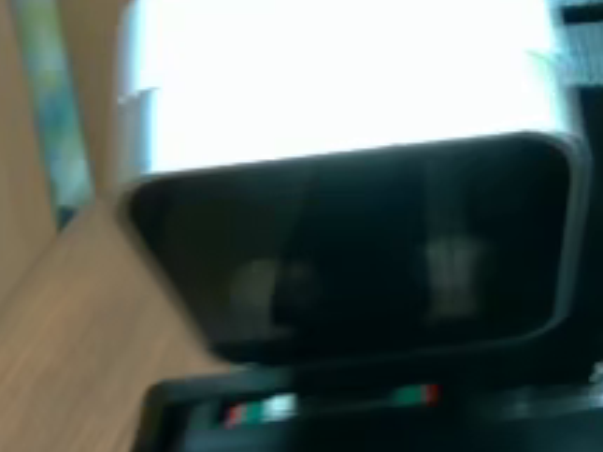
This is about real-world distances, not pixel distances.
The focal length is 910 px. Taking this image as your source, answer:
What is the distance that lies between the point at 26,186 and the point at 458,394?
87.0 centimetres

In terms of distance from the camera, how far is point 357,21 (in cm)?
9.0

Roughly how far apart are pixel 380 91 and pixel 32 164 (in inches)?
35.75

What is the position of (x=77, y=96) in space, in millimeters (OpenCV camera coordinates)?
(-227, -132, 1021)

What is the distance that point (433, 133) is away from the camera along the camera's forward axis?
8.2 cm

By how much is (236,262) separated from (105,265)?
0.896 meters

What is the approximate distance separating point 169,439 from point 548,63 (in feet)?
0.274

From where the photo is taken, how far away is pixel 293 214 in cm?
9.2

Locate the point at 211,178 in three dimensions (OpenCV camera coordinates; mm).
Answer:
(-8, -4, 88)

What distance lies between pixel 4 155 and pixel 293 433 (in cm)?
82.8

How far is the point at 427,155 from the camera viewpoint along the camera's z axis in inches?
3.30

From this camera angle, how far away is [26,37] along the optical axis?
0.925 meters

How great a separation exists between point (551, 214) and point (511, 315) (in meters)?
0.021

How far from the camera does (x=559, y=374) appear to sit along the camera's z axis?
13.2cm

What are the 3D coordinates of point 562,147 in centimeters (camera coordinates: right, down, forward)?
(2.4, -0.7, 8.3)

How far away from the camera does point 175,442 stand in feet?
0.448

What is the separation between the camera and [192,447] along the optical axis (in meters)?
0.132

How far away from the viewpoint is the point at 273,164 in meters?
0.086
